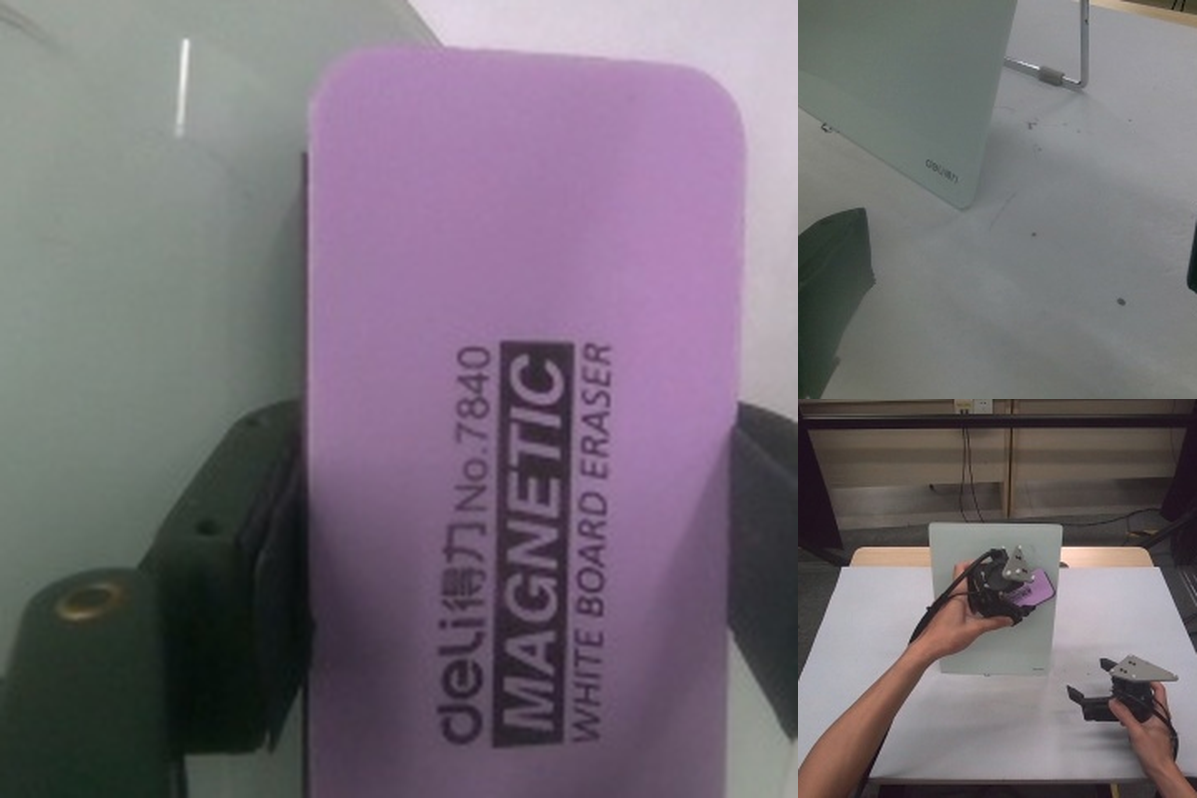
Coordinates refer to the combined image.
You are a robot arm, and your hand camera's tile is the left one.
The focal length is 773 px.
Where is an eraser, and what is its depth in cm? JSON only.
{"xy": [527, 338], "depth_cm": 8.6}
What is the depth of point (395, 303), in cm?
8.4
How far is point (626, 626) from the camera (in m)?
0.087
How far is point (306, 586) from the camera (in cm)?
8.4
